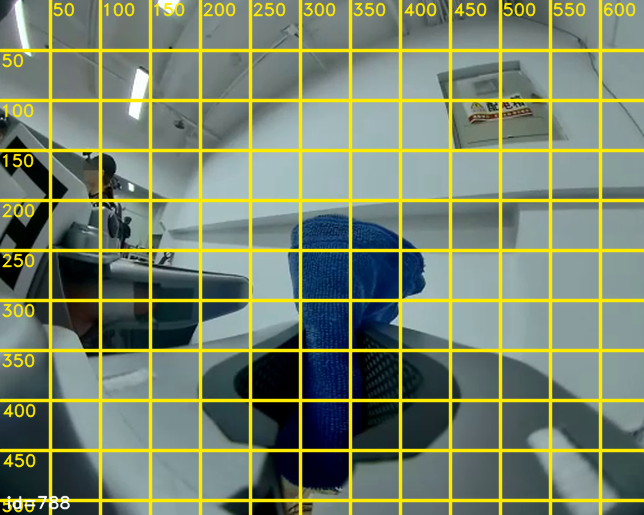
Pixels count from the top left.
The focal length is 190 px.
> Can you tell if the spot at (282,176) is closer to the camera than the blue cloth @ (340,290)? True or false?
false
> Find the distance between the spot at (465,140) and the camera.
around 51.0 cm
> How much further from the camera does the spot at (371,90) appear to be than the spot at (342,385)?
around 73.5 cm
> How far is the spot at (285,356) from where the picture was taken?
around 8.7 cm
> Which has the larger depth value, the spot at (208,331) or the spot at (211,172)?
the spot at (211,172)
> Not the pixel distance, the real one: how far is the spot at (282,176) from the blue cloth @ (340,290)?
around 114.9 cm
